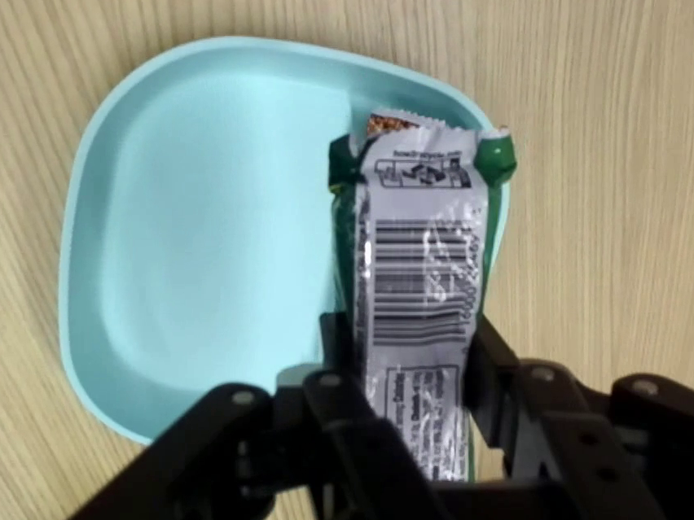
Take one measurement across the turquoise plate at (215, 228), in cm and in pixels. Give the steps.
Actual size ≈ 17.4 cm
Opposite edges: (75, 392), (355, 55)
Size in pixels = √((355 - 75)² + (392 - 55)²) = 438 px
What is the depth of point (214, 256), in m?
0.269
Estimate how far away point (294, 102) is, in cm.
24.6
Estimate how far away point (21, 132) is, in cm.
22.6
